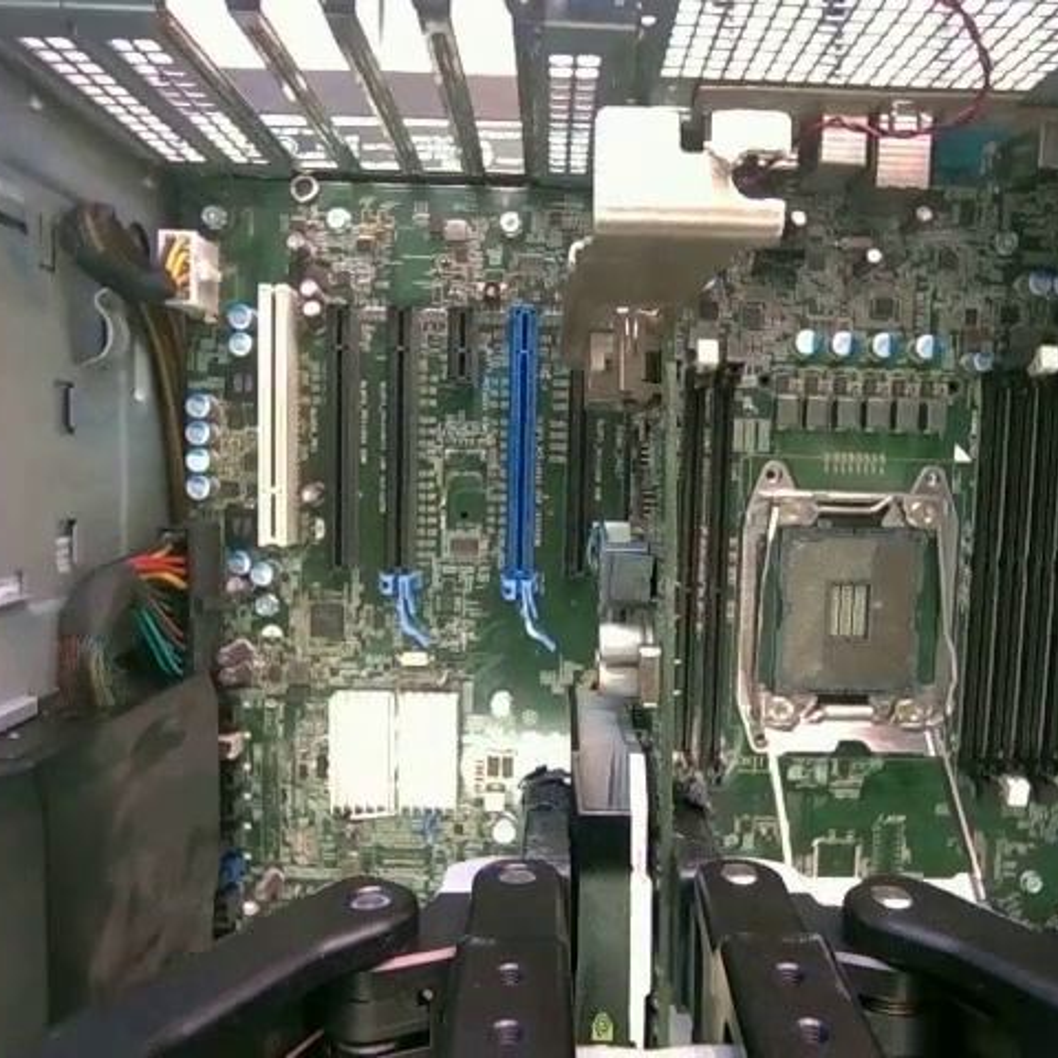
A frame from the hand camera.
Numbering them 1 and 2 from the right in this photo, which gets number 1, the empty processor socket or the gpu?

The empty processor socket.

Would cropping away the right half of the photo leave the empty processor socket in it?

No.

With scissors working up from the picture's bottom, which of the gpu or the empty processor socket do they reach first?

The gpu.

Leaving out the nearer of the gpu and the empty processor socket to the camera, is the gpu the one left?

No.

